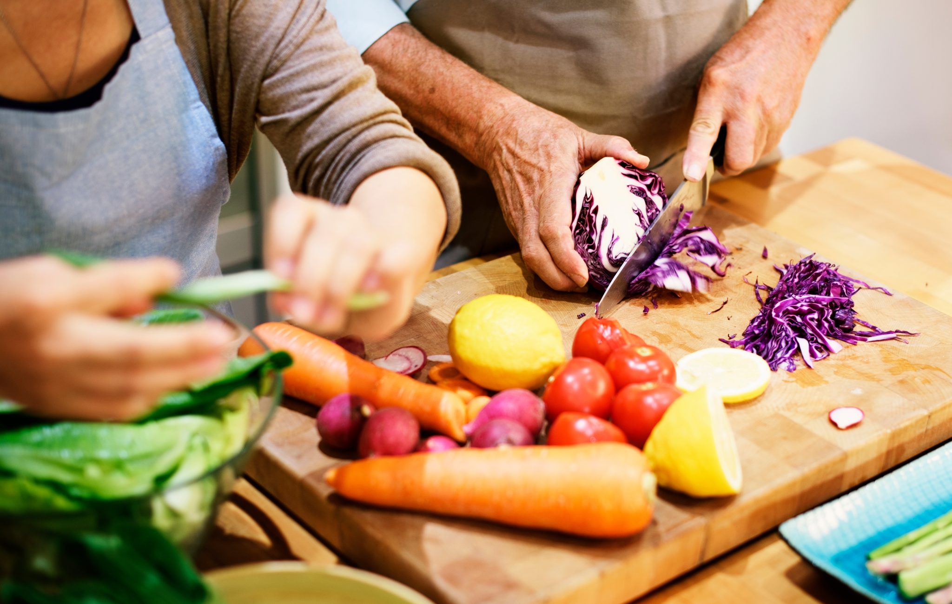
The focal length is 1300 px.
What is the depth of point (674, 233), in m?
1.098
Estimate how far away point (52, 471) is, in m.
0.699
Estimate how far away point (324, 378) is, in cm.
86.4
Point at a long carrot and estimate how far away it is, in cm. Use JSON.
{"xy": [513, 485], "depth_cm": 77.0}
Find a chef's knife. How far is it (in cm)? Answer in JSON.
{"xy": [662, 221], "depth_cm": 106.4}
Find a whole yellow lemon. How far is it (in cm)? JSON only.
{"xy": [505, 342], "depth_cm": 86.6}
